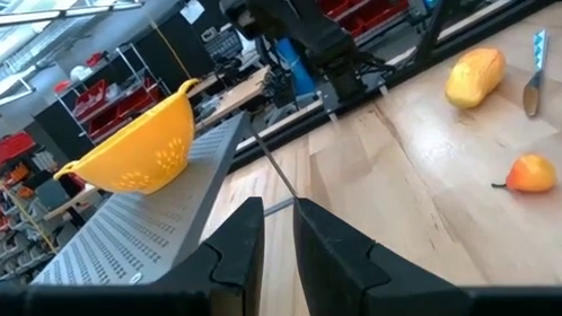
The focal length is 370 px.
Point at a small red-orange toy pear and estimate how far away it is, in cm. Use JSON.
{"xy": [533, 174], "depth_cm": 29.9}
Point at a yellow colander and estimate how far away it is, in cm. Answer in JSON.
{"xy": [134, 163], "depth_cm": 36.2}
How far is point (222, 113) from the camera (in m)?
2.170
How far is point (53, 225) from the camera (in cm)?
286.2
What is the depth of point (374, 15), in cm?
428.4
